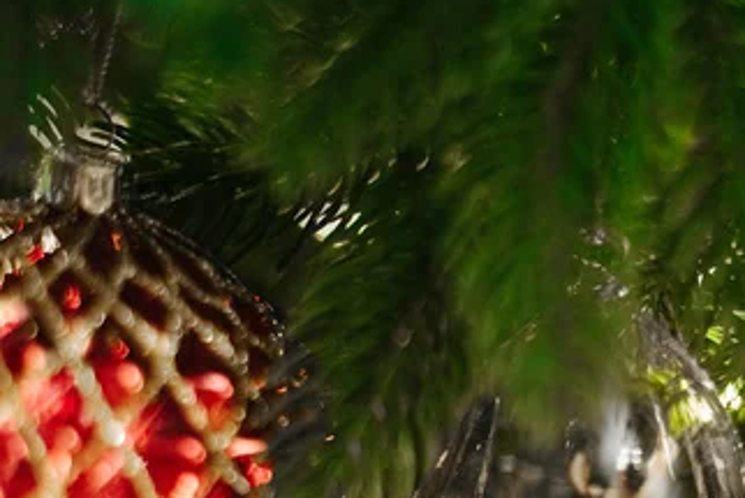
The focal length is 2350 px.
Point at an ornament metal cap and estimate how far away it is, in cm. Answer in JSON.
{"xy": [82, 158], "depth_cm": 40.3}
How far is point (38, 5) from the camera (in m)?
0.361
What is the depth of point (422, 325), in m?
0.369
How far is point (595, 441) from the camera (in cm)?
40.8
